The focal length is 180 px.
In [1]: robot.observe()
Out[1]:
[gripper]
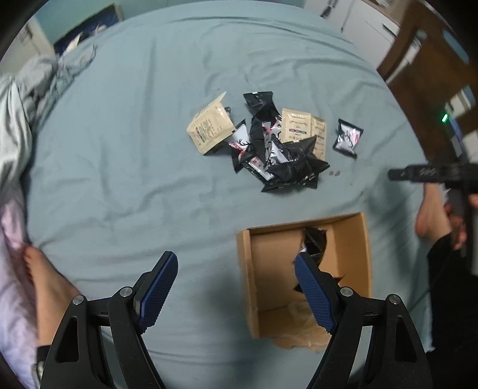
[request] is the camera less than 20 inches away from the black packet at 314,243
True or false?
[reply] True.
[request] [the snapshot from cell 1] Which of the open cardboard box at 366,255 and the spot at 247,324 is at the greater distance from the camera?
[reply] spot at 247,324
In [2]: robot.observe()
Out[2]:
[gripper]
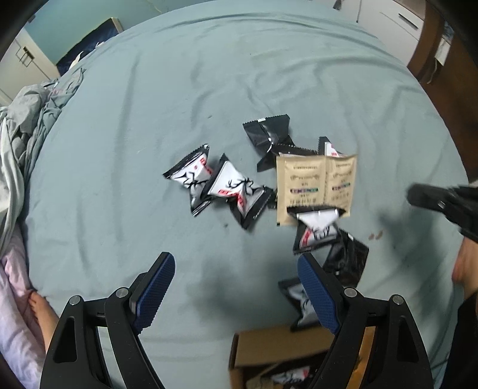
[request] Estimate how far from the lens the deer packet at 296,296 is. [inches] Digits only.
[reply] 6.7
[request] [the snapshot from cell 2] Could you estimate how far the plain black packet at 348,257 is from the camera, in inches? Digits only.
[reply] 6.5
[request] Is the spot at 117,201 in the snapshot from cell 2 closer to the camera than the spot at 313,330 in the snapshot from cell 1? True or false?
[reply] False.
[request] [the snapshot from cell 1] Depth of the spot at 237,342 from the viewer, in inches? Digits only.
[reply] 8.8
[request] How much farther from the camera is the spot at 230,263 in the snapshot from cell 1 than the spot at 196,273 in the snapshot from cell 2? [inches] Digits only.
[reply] 2.7
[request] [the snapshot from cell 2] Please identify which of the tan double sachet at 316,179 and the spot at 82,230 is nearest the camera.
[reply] tan double sachet at 316,179
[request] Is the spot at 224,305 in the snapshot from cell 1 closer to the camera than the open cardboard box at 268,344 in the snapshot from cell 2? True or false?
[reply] False.
